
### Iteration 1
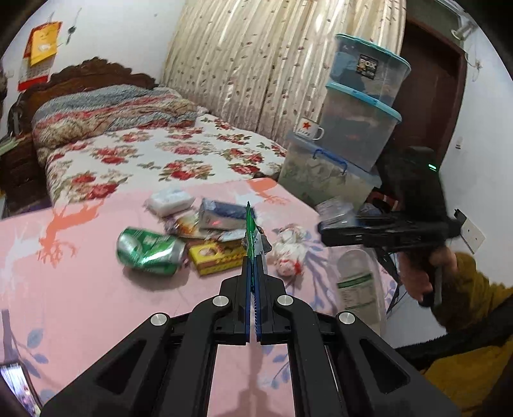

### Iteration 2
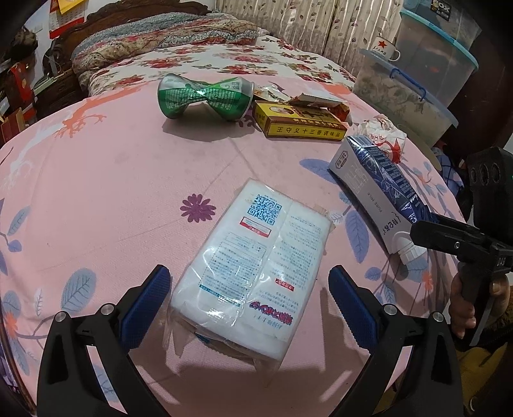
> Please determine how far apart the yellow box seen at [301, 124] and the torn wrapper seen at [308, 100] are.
Around 4.4 cm.
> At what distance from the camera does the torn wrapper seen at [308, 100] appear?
Around 21.9 cm.
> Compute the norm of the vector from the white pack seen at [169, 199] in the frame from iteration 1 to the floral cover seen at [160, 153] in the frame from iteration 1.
Around 60.1 cm.
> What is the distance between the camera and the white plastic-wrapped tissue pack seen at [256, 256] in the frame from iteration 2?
Around 9.8 cm.
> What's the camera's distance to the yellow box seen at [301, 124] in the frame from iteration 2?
Around 21.2 cm.
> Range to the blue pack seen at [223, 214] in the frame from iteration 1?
Around 39.0 cm.
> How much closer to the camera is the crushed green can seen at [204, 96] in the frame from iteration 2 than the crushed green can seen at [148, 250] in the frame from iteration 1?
9.5 cm.
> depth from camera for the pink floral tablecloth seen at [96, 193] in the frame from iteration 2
Around 13.6 cm.
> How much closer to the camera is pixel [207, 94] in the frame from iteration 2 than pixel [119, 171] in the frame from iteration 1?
48.1 cm.
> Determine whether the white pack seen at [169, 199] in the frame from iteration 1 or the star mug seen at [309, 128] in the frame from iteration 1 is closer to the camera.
The white pack.
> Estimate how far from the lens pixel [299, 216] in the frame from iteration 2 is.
Around 11.8 cm.
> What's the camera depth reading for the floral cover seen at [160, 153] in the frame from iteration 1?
Around 87.6 cm.
